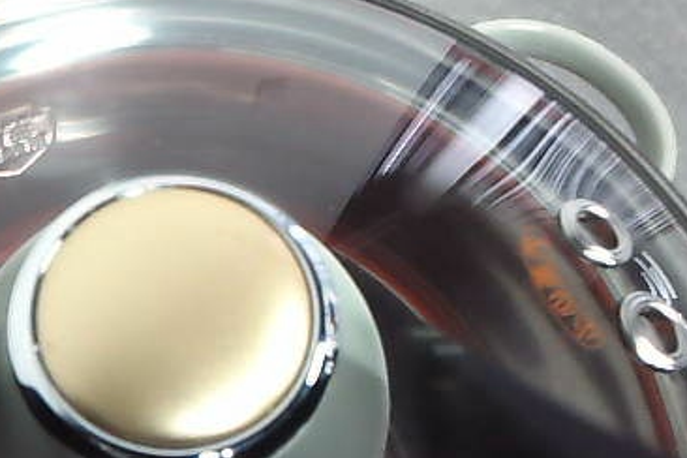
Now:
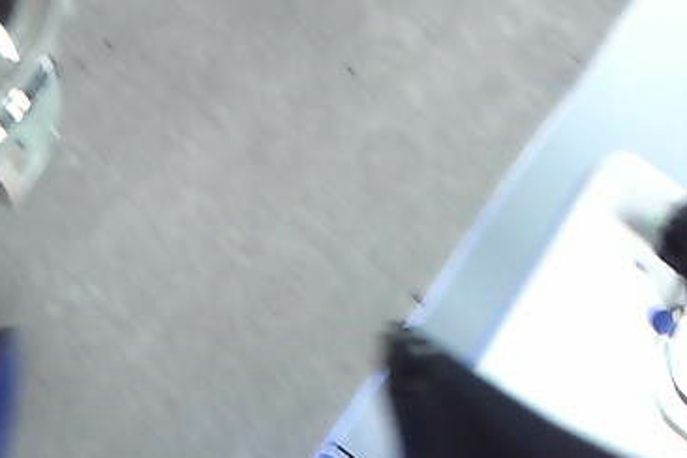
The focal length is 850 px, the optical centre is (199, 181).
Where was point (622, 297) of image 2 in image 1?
out of view
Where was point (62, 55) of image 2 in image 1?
out of view
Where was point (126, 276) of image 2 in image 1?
out of view
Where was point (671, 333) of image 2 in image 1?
out of view
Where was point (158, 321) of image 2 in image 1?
out of view
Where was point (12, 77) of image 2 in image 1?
out of view
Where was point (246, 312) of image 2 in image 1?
out of view
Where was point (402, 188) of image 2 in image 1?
out of view
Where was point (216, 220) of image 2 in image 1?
out of view
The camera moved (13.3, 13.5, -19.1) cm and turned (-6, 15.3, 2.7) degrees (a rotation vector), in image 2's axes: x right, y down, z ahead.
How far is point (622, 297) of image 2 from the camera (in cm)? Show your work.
Match in image 1: out of view, so can't triangulate
Depth ≈ 53.5 cm
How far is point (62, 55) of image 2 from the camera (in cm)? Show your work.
Match in image 1: out of view, so can't triangulate
Depth ≈ 52.5 cm
